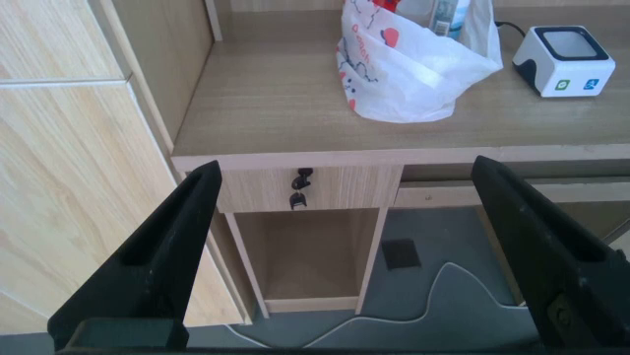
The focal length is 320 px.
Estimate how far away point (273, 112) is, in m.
0.473
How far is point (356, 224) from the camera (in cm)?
83.4
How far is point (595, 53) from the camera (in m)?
0.476
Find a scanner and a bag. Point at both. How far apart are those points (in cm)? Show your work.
Scanner: pixel (563, 61), depth: about 46.3 cm
Bag: pixel (409, 69), depth: about 39.9 cm
Offset across the image: about 24.8 cm
Depth offset = 46.3 - 39.9 = 6.4 cm
Straight-line distance = sqrt(offset across the image^2 + depth offset^2) = sqrt(24.8^2 + 6.4^2) = 25.6 cm
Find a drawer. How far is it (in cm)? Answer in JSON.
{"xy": [307, 191], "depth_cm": 49.1}
